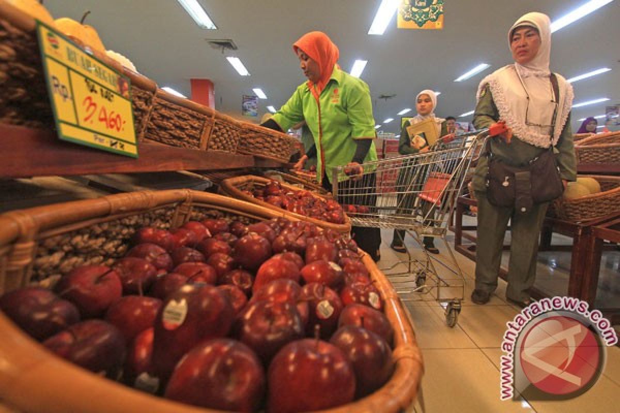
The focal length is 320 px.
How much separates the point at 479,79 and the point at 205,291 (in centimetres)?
1092

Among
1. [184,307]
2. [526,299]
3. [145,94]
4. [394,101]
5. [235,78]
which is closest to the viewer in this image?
[184,307]

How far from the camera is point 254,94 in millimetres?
12523

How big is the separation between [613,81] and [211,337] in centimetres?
1286

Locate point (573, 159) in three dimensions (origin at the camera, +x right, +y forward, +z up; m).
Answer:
(1.75, 2.10, 0.31)

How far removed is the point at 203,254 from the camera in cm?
95

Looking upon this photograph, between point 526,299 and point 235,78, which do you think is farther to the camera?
point 235,78

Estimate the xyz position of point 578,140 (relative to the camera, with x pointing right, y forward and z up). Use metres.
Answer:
(2.99, 3.51, 0.73)

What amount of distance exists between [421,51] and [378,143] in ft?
10.5

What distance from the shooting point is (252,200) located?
1.58 metres

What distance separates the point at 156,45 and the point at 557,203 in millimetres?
8576

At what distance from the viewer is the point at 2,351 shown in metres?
0.32

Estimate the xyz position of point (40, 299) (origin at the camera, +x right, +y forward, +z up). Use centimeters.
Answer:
(-40, 46, -14)

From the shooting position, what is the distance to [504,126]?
188cm

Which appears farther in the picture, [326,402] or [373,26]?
[373,26]

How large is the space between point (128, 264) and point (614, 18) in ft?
26.2

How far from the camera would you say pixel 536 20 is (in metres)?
2.00

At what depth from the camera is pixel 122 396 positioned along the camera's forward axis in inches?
12.4

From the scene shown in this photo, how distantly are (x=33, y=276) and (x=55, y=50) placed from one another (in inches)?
16.1

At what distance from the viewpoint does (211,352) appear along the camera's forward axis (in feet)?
1.38

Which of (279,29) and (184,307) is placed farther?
(279,29)

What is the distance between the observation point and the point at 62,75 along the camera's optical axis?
22.6 inches

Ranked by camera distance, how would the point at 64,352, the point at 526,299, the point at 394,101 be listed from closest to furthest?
1. the point at 64,352
2. the point at 526,299
3. the point at 394,101
